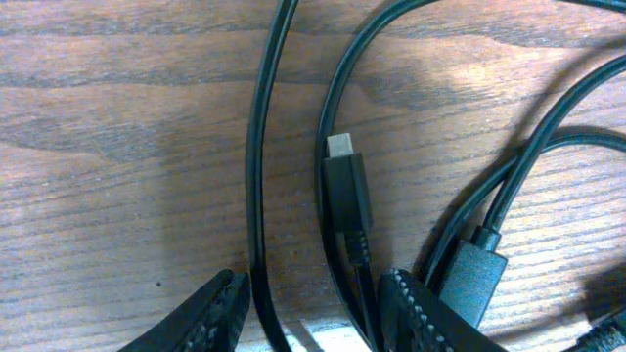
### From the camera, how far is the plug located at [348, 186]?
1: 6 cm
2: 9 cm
2

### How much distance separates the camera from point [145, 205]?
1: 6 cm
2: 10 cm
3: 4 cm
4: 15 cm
2

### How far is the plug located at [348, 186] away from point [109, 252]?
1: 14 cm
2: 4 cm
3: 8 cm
3

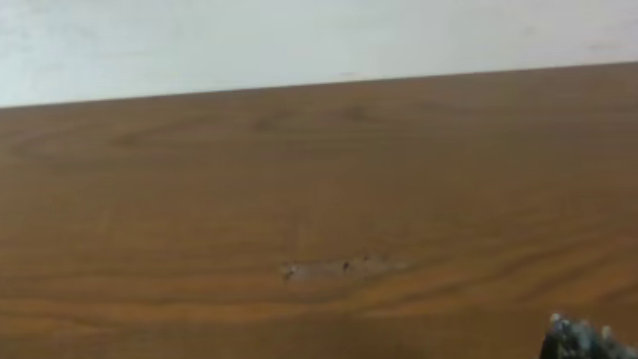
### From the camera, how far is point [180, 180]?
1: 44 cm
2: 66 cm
1

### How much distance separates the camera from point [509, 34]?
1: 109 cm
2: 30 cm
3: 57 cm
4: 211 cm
3

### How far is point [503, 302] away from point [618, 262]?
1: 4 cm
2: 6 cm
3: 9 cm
3

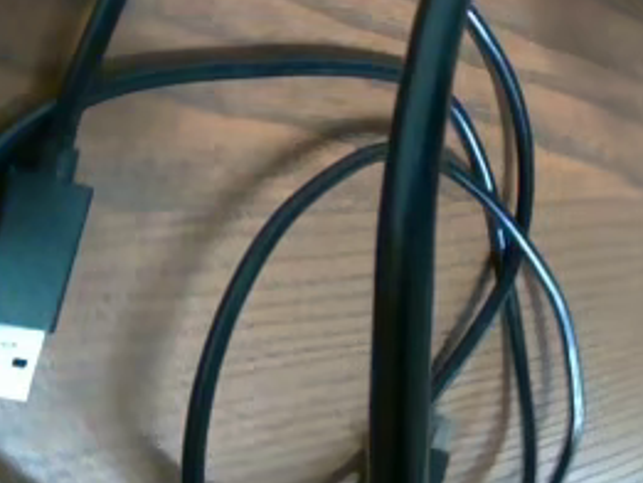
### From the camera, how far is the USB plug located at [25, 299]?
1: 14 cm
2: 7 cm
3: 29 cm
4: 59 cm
1

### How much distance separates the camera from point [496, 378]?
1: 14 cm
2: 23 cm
2

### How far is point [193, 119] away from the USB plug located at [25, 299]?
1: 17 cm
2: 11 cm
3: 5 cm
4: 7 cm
3

